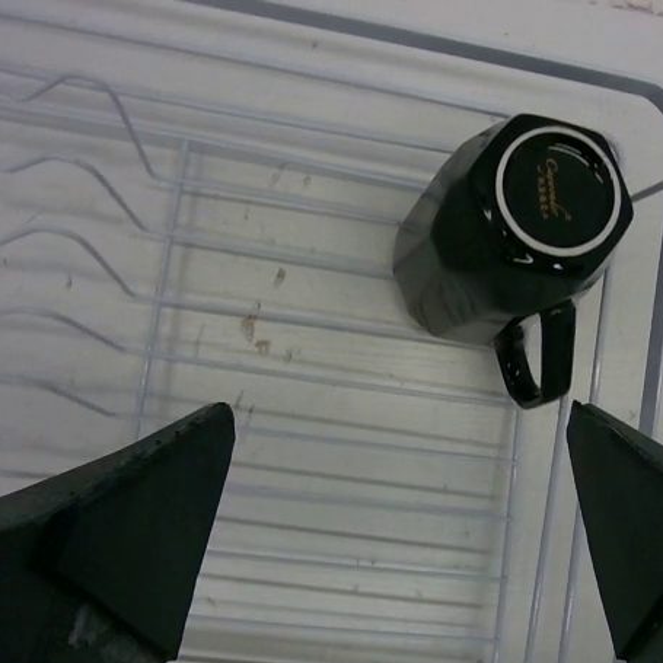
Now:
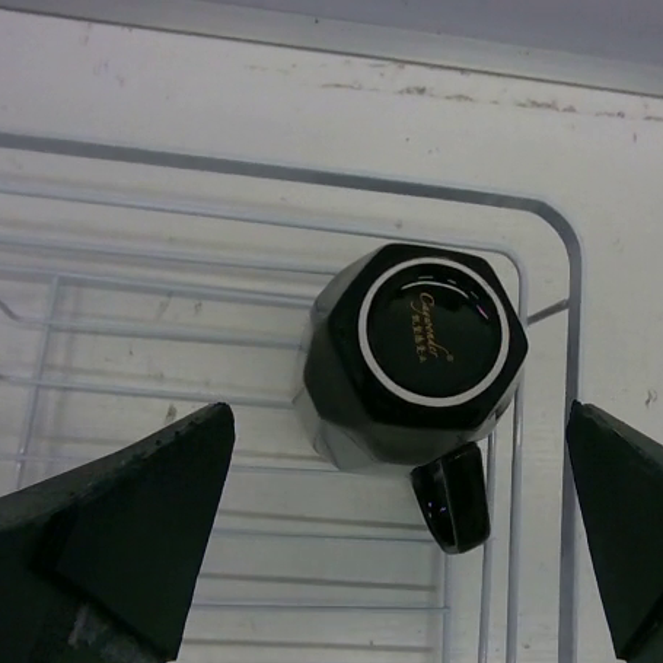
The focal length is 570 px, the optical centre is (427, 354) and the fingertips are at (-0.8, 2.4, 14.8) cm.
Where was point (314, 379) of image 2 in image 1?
[443, 229]
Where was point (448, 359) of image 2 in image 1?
[566, 218]
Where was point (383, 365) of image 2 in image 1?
[514, 214]
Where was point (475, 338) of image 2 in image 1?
[591, 202]
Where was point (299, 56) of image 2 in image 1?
out of view
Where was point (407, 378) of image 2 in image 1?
[531, 229]
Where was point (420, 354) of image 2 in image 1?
[543, 212]
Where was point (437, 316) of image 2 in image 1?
[560, 180]
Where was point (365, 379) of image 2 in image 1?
[497, 224]
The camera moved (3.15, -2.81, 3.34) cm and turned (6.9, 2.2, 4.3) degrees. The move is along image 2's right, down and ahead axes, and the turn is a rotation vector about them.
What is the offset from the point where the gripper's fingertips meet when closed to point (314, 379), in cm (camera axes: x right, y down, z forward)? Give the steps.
Match in image 1: (443, 229)
Lens distortion: small
Corrected for the turn = (443, 229) rotated by (-6.9, -2.2, -4.3) degrees = (414, 299)
Disparity in x = 414 - 314 = 100 px
Pixels from centre = 414 - 427 = -13 px
Depth = (focal length × move right - pixels from centre × move ahead) / disparity = (570 × 3.15 - (-13) × 3.34) / 100 = (1795.5 - (-43.42)) / 100 = 1838.92 / 100 = 18.4 cm
Right of the camera = (x - centre x) × depth / focal length = (314 - 427) × 18.4 / 570 = -3.6 cm
Down from the camera = (y - centre y) × depth / focal length = (379 - 354) × 18.4 / 570 = 0.8 cm
From the fingertips = (right, down, depth) - fingertips = (-3.6, 0.8, 18.4) - (-0.8, 2.4, 14.8) = (-2.8, -1.6, 3.6) cm
If I closed now, would that point be between the fingertips? no
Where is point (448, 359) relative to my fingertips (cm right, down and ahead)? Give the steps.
Match in image 1: (566, 218)
Lens distortion: small
Corrected for the turn = (566, 218) rotated by (-6.9, -2.2, -4.3) degrees = (533, 281)
Disparity in x = 533 - 448 = 85 px
Pixels from centre = 533 - 427 = 106 px
Depth = (focal length × move right - pixels from centre × move ahead) / disparity = (570 × 3.15 - 106 × 3.34) / 85 = (1795.5 - 354.04) / 85 = 1441.46 / 85 = 17.0 cm
Right of the camera = (x - centre x) × depth / focal length = (448 - 427) × 17.0 / 570 = 0.6 cm
Down from the camera = (y - centre y) × depth / focal length = (359 - 354) × 17.0 / 570 = 0.1 cm
From the fingertips = (right, down, depth) - fingertips = (0.6, 0.1, 17.0) - (-0.8, 2.4, 14.8) = (1.4, -2.3, 2.2) cm
If I closed now, would that point be between the fingertips? no
